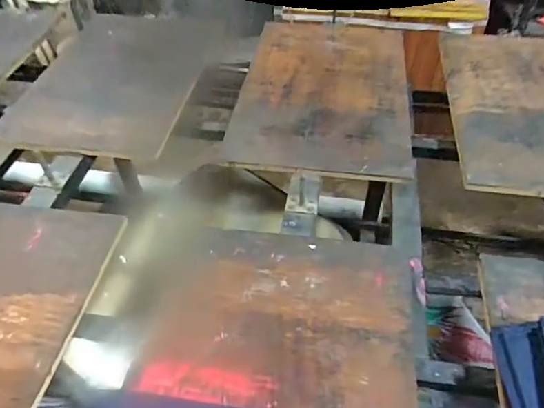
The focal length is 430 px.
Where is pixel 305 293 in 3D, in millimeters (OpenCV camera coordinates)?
(53, 141, 686)

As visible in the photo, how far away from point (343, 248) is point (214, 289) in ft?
0.748

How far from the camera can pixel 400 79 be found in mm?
1101

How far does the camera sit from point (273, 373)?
1.975 feet

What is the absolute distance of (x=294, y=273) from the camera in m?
0.710

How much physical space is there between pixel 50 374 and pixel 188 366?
20.0 centimetres

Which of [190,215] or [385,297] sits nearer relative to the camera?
[385,297]

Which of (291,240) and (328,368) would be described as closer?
(328,368)

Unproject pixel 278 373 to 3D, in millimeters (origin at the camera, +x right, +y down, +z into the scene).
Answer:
(9, 235, 602)

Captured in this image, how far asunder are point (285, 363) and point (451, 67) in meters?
0.879

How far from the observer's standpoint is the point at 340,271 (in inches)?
28.29

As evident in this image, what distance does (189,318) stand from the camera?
66.7 centimetres

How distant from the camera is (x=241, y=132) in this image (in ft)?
3.231

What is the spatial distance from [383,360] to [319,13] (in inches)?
69.62

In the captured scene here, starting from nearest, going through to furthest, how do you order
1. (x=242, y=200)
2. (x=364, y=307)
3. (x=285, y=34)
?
(x=364, y=307)
(x=285, y=34)
(x=242, y=200)

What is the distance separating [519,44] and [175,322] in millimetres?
1128

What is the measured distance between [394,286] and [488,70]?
701 mm

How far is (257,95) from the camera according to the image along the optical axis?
1060 millimetres

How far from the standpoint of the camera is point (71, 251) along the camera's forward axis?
0.777m

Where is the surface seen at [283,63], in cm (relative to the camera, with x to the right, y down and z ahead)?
(3.0, -37.5, 115.4)

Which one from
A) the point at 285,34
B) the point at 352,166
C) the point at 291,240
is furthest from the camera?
the point at 285,34

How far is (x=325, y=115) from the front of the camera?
100.1cm
